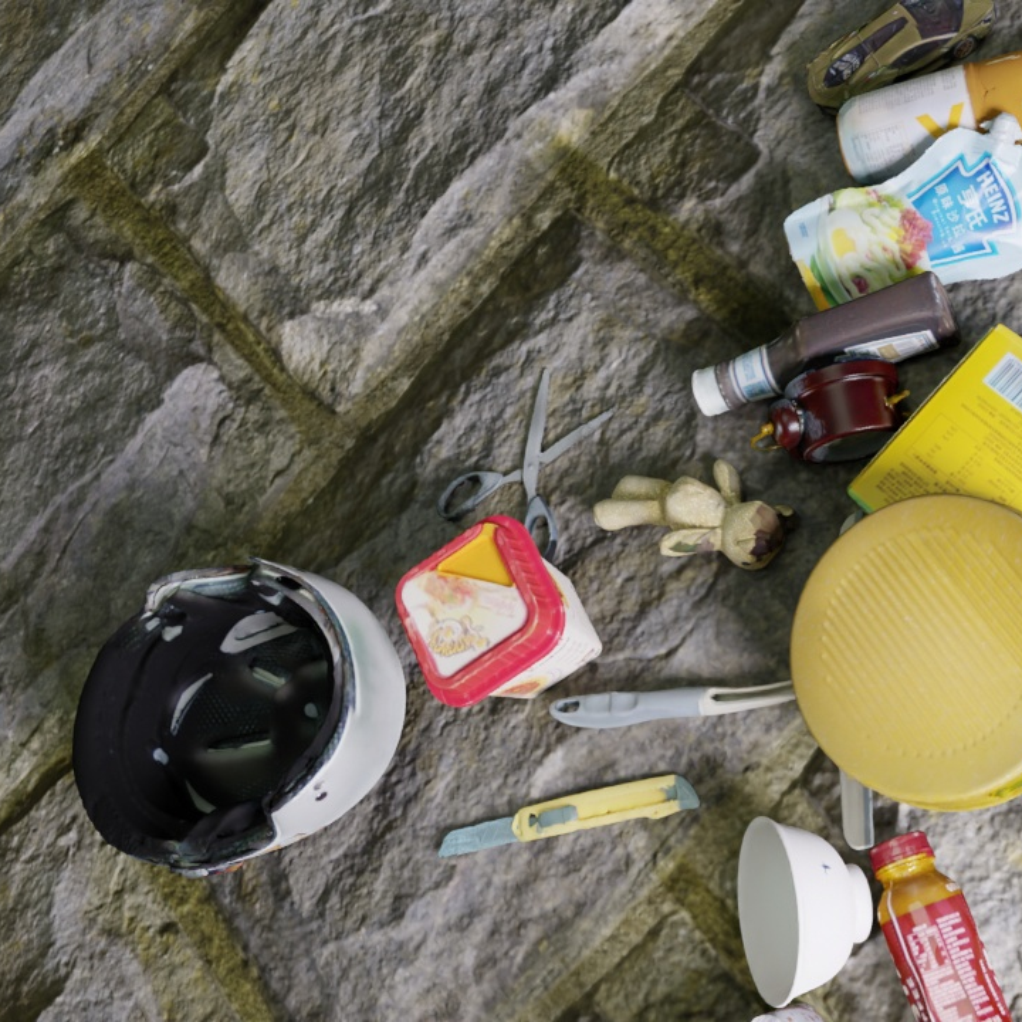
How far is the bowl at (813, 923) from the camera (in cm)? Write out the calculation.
Opposite edges: (771, 819), (771, 1007)
True span across the view ≈ 12.2 cm
Apparent span = 1007 − 819 = 188 px
Focal length ≈ 1300 px
Distance from the camera = focal length × true span / apparent span = 1300 × 12.2 / 188 = 84.4 cm
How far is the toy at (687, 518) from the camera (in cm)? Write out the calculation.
Opposite edges: (594, 505), (785, 538)
True span across the view ≈ 14.5 cm
Apparent span = √((785 − 594)² + (538 − 505)²) = 194 px
Distance from the camera = focal length × true span / apparent span = 1300 × 14.5 / 194 = 97.2 cm
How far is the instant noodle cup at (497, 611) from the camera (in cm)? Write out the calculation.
Opposite edges: (443, 547), (537, 696)
True span across the view ≈ 13.0 cm
Apparent span = √((537 − 443)² + (696 − 547)²) = 176 px
Distance from the camera = focal length × true span / apparent span = 1300 × 13.0 / 176 = 96.0 cm
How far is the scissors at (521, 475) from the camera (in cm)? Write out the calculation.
Opposite edges: (613, 409), (551, 561)
True span across the view ≈ 13.5 cm
Apparent span = √((613 − 551)² + (561 − 409)²) = 164 px
Distance from the camera = focal length × true span / apparent span = 1300 × 13.5 / 164 = 107.0 cm
